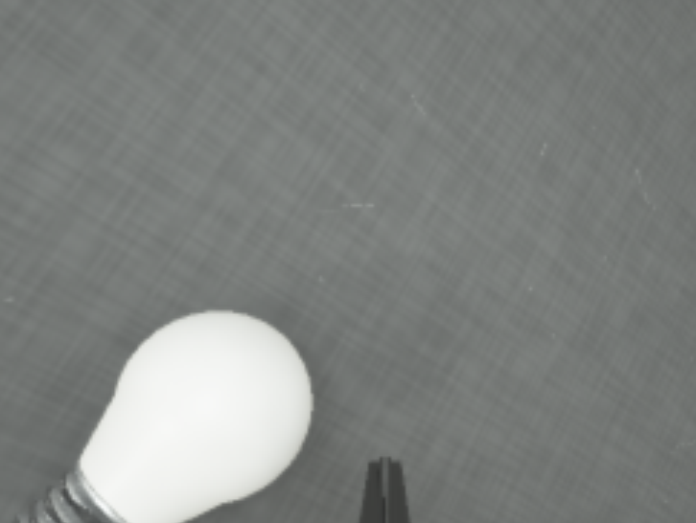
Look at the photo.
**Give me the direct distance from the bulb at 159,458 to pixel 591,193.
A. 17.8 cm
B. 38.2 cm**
A

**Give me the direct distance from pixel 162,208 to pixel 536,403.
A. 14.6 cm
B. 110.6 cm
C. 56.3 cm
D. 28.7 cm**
A

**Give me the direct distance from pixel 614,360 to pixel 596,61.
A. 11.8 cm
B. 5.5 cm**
A

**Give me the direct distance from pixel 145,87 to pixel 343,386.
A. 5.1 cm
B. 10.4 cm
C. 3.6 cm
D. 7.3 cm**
B

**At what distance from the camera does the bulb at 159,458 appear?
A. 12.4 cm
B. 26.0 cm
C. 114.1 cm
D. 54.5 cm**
A

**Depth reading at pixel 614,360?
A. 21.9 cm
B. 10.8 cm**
A

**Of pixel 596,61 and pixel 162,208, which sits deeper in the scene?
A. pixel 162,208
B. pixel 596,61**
B

